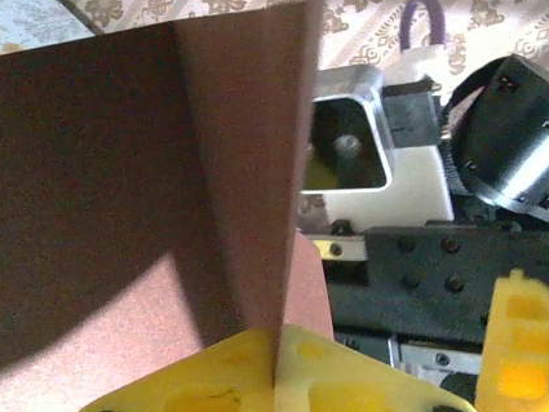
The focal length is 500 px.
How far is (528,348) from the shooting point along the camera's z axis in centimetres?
13.6

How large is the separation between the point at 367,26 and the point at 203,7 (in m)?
0.237

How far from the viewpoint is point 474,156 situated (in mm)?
234

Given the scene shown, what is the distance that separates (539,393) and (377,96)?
9.7 cm

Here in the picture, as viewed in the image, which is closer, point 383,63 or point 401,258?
point 401,258

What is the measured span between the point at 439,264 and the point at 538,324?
0.046 m

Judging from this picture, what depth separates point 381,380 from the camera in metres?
0.073

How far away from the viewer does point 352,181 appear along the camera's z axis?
187 millimetres

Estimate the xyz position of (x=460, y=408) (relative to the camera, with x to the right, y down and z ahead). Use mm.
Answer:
(24, 26, 66)

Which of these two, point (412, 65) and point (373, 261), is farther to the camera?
point (373, 261)

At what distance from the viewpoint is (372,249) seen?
7.59 inches

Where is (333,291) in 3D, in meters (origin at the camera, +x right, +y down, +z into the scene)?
(0.024, 0.034, 0.209)

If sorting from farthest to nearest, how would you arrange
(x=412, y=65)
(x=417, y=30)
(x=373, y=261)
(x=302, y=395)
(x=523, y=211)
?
(x=417, y=30), (x=523, y=211), (x=373, y=261), (x=412, y=65), (x=302, y=395)

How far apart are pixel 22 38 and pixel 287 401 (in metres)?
0.622

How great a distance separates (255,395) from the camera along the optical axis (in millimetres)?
70

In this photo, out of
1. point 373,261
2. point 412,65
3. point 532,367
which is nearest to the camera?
point 532,367

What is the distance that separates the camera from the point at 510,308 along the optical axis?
0.148m

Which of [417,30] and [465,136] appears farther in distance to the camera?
[417,30]

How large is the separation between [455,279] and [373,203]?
4.2 cm

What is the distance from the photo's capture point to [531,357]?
0.435 ft

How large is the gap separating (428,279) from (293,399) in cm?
13.0

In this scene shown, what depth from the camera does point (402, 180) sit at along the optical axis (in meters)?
0.190

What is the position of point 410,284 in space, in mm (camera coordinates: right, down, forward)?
(51, 29, 191)
